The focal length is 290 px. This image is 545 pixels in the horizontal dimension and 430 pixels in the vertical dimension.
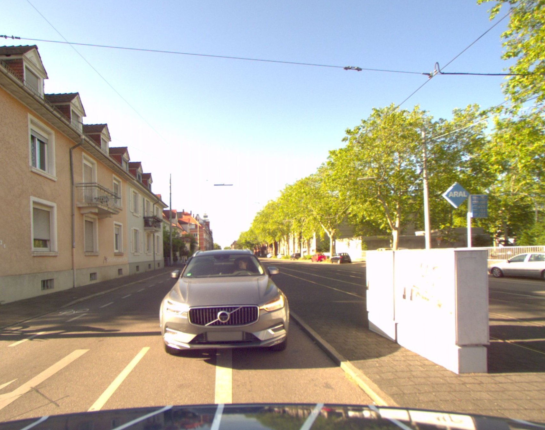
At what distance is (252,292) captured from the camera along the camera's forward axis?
4.45 meters

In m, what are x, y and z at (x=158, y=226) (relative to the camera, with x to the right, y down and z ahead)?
(-11.13, 1.02, 26.77)

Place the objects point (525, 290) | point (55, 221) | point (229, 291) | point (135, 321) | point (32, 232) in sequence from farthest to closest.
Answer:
point (525, 290), point (55, 221), point (32, 232), point (135, 321), point (229, 291)

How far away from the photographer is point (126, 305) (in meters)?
9.15

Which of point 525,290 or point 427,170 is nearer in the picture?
point 525,290

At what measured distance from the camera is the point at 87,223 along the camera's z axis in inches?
573

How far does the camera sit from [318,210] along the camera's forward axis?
44.0m

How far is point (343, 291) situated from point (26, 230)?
12117mm

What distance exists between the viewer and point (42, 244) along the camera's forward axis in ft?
35.7

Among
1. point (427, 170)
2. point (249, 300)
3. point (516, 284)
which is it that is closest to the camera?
point (249, 300)

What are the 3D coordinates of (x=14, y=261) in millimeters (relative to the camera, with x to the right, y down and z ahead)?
(-8902, 1513, 8592)

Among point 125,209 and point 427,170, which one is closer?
point 125,209

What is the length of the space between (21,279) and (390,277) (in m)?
11.4

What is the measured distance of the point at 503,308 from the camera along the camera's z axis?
8191 millimetres

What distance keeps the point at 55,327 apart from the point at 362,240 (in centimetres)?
4344

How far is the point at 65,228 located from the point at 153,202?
17152mm

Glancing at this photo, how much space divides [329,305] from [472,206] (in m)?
23.6

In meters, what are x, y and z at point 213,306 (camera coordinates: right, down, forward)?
(-0.81, 1.22, 3.72)

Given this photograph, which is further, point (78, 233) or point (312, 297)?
point (78, 233)

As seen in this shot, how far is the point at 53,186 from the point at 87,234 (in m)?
3.97

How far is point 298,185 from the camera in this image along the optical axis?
50352 millimetres

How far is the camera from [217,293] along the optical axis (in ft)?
14.0

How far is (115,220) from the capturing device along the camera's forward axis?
18.1m
